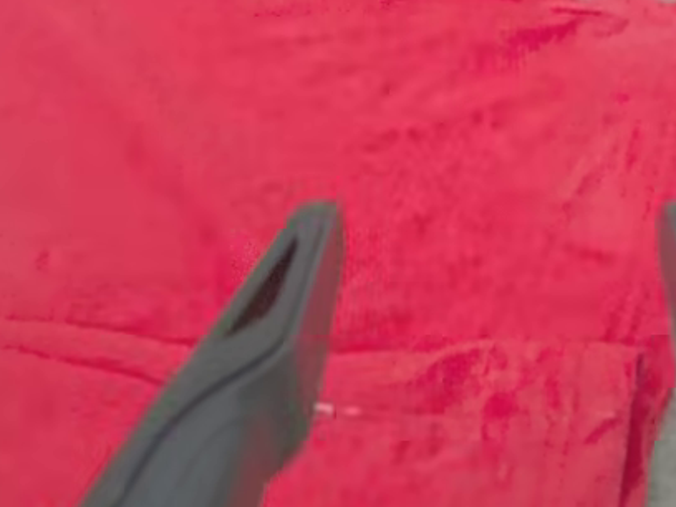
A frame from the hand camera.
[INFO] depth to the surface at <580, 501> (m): 0.177
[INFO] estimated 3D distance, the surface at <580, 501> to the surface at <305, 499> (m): 0.062
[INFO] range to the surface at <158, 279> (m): 0.236
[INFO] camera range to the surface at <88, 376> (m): 0.226
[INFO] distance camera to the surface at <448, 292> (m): 0.210
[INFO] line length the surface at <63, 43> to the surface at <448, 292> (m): 0.170
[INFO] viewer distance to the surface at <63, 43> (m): 0.295
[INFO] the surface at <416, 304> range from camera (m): 0.211
